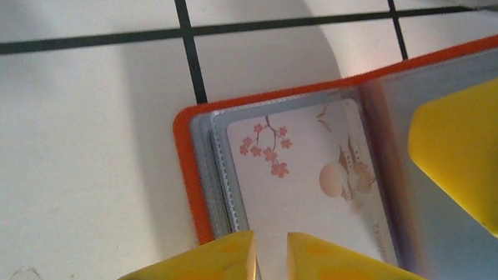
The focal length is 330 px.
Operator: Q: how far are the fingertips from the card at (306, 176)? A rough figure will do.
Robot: 4 centimeters
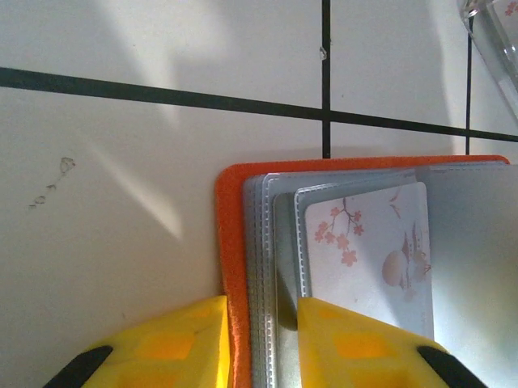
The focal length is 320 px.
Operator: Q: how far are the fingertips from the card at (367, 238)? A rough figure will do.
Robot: 5 centimeters
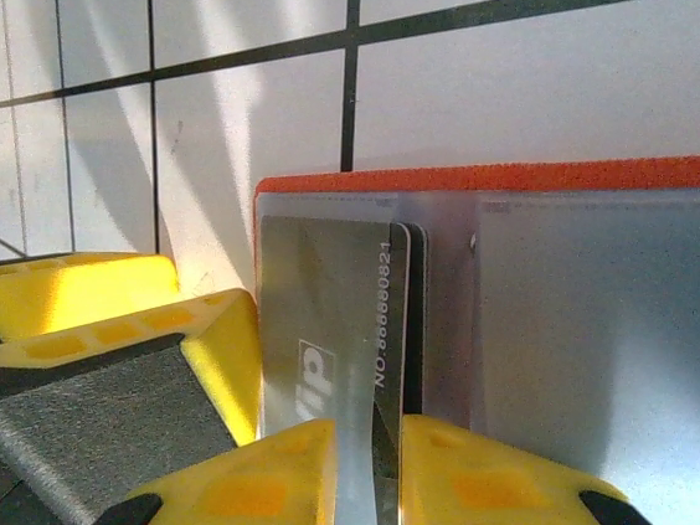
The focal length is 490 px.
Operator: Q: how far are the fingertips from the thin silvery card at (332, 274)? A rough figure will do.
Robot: 3 centimeters
